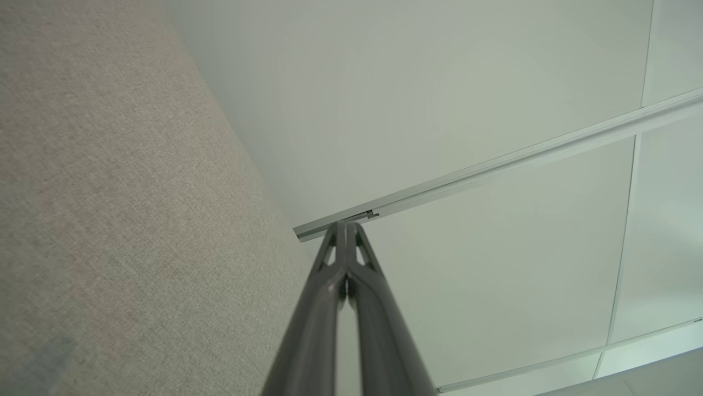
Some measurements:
Q1. Compute the norm of the vector from the spot at (63, 81) to the spot at (422, 199). (in cm)
A1. I'd say 68.4 centimetres.

Q2. What's the depth of the spot at (102, 291) in this frame? (in cm)
A2. The camera is 14.5 centimetres from the spot at (102, 291).

Q3. Please tell me the depth of the spot at (243, 105) as seen from the camera. (in cm)
A3. Estimated at 60.8 centimetres.

Q4. how far away is the spot at (301, 204) from the spot at (102, 291)
(in cm)
A4. About 59.8 centimetres.

Q5. how far between the spot at (284, 185) and the spot at (113, 181)
(in cm)
A5. Around 53.8 centimetres.

Q6. From the camera, how far is the spot at (113, 181)? (in cm)
A6. Roughly 17.4 centimetres from the viewpoint.

Q7. Tell me how far into the scene the spot at (63, 81) sits, measured from the camera. (in cm)
A7. About 16.4 centimetres from the camera.

Q8. The spot at (422, 199) is how far from the camera? (in cm)
A8. Around 72.6 centimetres.

